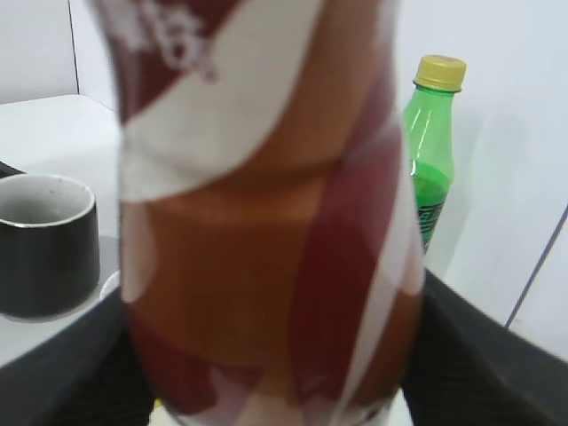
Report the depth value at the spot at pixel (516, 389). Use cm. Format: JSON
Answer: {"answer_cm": 6.2}
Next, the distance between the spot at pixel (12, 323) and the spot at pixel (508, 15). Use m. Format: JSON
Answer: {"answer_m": 0.451}
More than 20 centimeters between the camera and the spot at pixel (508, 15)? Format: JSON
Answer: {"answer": true}
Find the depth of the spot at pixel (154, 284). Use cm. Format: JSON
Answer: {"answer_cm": 6.9}
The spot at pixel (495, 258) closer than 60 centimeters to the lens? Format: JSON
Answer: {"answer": true}
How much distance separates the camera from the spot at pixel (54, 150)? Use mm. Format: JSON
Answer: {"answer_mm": 618}
